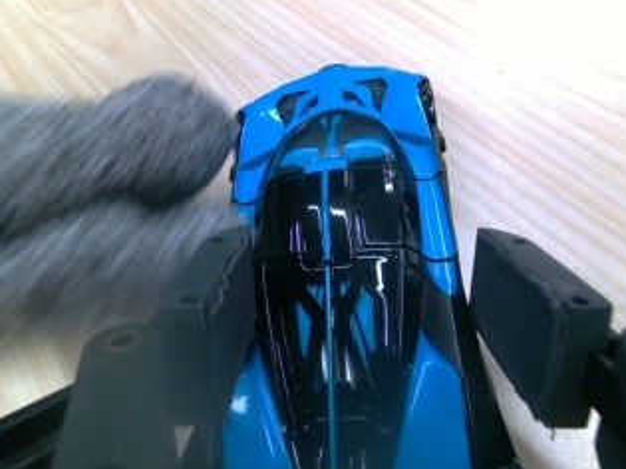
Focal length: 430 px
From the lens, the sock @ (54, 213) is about 0.094 m away.
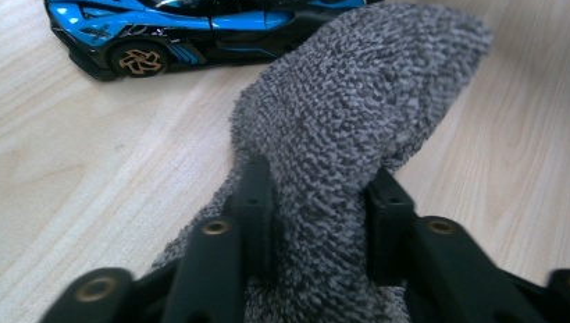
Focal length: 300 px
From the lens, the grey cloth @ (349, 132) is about 0.077 m away.
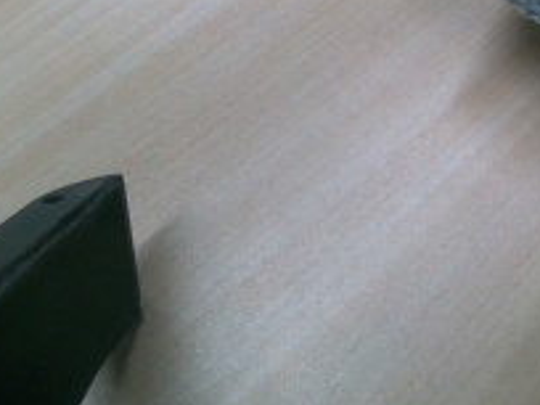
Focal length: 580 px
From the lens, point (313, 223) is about 0.107 m away.
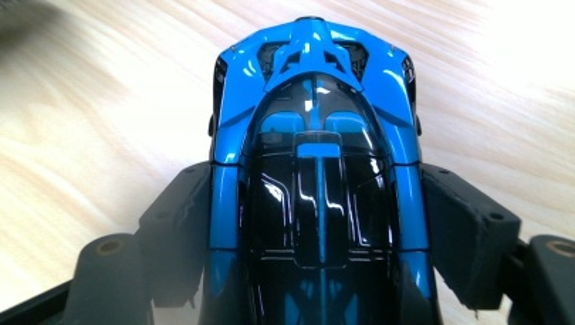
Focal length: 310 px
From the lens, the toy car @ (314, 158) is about 0.078 m away.
